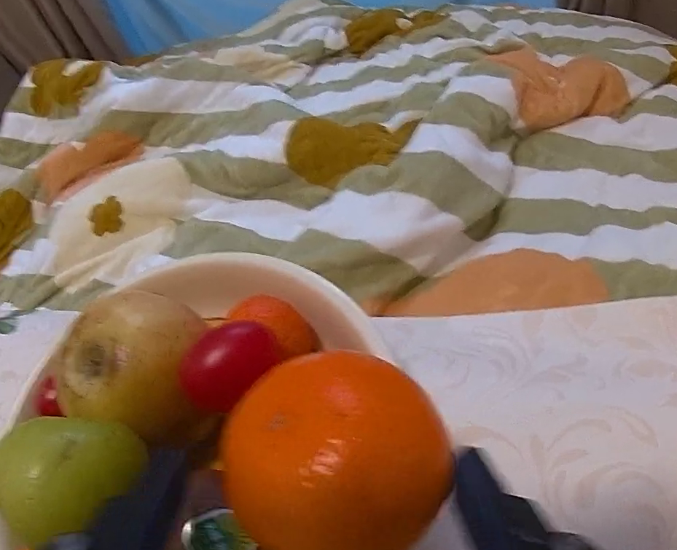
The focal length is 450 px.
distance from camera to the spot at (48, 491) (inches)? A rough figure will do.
4 in or so.
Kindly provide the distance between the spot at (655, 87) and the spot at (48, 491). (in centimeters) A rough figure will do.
~85 cm
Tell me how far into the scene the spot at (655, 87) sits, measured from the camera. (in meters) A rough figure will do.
Roughly 0.56 m from the viewpoint.
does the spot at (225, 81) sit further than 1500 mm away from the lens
No.
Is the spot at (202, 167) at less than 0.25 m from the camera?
No.
